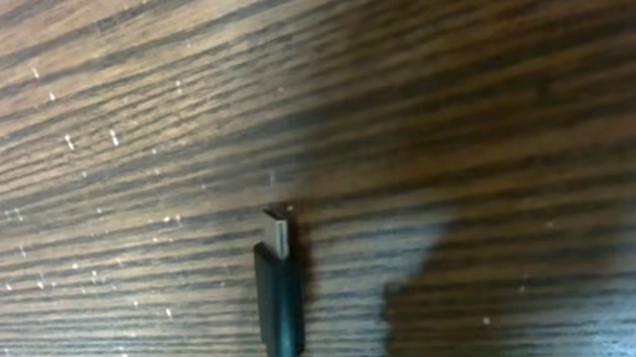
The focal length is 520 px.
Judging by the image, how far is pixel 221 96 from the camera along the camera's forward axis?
0.308ft

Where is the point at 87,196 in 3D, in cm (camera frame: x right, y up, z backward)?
(-5.2, -0.4, -11.5)

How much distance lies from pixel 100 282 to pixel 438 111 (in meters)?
0.09

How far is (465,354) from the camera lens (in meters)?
0.10

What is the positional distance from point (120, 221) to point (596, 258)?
0.306 feet

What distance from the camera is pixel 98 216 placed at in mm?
116

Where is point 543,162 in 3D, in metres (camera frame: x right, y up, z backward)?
(0.034, 0.002, -0.080)

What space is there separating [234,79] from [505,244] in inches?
2.11

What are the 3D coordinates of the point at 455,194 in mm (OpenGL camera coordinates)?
(22, -3, -86)

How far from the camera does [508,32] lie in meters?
0.07

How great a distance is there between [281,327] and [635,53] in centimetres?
7.3

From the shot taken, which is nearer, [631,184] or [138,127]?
[631,184]

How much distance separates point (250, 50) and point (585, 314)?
71mm

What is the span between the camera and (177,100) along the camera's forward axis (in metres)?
0.10

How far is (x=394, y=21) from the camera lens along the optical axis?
79 millimetres

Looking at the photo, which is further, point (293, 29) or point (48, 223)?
point (48, 223)

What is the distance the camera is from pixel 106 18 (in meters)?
0.10

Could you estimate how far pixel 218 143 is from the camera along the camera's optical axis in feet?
0.32

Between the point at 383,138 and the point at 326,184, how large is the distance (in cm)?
1.4

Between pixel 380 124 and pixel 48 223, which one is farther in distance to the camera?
pixel 48 223

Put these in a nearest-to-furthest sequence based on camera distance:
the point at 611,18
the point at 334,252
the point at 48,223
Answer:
the point at 611,18 → the point at 334,252 → the point at 48,223

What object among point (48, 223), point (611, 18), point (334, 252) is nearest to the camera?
point (611, 18)

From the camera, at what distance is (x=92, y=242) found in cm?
12.0
